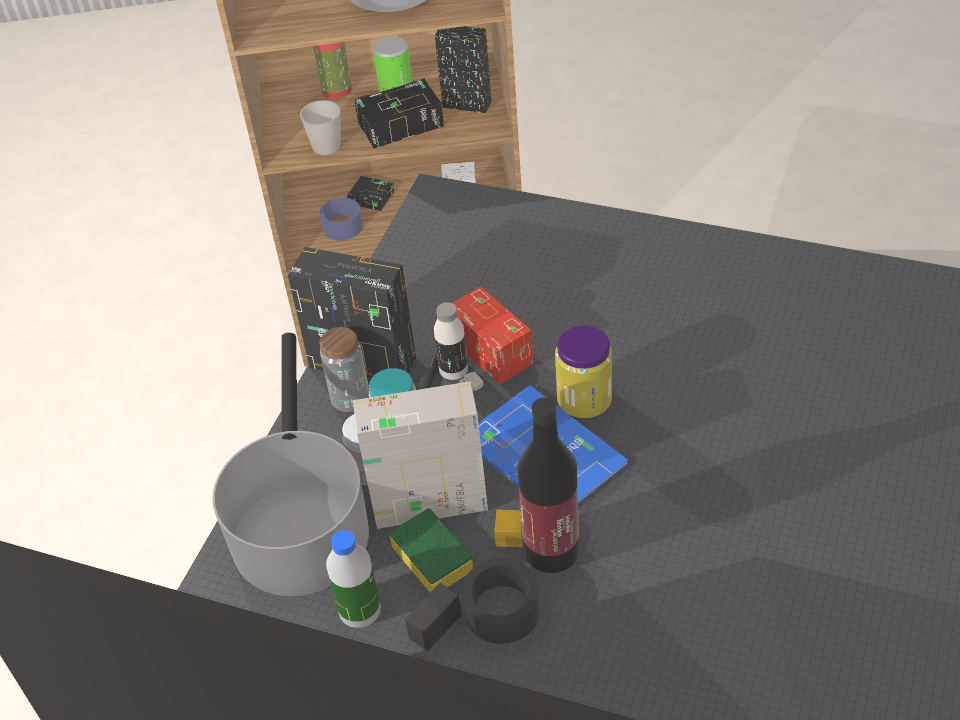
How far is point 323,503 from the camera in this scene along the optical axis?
1.957 metres

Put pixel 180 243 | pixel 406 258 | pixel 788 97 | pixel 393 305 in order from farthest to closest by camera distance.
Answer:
pixel 788 97 → pixel 180 243 → pixel 406 258 → pixel 393 305

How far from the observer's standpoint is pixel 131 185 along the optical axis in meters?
3.708

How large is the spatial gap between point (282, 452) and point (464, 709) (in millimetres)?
775

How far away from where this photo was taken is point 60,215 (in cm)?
364.2

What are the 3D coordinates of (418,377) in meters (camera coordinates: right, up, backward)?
(-0.095, -0.027, -2.116)

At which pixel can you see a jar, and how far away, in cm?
(343, 368), 199.9 cm

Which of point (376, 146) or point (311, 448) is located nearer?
point (311, 448)

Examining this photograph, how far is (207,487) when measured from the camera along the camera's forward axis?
297.6 cm

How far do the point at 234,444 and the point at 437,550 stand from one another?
1.302 meters

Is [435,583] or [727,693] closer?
[727,693]

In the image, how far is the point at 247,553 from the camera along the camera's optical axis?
1.802 m

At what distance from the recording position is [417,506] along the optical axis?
1901 mm

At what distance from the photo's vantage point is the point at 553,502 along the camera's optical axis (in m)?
1.739

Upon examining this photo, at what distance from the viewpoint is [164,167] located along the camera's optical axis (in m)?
3.752

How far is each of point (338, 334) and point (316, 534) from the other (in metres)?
0.296

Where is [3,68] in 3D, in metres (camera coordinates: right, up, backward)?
(-1.443, 0.883, -4.135)

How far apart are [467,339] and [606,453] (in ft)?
0.965
